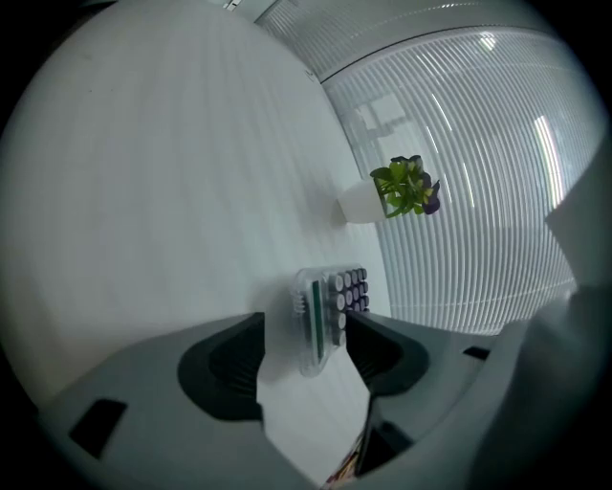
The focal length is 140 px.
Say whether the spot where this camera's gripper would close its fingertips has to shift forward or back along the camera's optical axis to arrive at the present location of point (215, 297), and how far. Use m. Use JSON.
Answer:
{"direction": "back", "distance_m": 0.021}

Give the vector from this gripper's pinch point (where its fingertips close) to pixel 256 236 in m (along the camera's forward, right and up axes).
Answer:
(0.013, -0.052, 0.061)

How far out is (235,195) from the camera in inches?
4.37

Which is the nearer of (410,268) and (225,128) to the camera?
(225,128)

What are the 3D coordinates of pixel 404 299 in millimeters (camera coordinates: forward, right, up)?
(439, 347, -191)

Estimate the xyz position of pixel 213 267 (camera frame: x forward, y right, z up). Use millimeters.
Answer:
(91, -66, -16)

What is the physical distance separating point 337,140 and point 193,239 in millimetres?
391

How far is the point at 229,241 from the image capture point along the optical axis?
0.104 metres

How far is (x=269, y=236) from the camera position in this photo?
0.134m

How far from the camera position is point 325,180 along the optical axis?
0.236 metres

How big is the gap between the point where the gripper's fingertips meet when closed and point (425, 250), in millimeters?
427

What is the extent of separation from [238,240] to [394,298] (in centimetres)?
55.1

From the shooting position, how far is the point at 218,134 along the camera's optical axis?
10.0 centimetres

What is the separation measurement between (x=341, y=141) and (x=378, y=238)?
12.47 inches

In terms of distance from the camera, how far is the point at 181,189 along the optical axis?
0.078 m

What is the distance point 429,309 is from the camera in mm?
386

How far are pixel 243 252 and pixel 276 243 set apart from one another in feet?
0.121

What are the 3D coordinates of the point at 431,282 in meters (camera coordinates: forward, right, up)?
(0.367, 0.399, -0.119)

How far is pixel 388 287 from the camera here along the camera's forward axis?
1.531 feet

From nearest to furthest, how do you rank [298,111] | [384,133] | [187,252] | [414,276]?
[187,252]
[298,111]
[384,133]
[414,276]

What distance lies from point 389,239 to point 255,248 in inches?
16.78

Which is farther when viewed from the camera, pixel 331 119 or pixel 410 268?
pixel 410 268

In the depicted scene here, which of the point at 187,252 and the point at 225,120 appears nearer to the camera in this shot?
the point at 187,252

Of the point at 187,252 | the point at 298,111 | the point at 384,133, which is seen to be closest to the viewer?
the point at 187,252

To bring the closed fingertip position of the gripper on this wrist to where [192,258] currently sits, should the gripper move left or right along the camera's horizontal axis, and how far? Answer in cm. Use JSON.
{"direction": "left", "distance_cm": 8.3}

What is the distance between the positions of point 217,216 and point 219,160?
5.1 cm

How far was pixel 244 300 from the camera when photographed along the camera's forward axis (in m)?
0.105
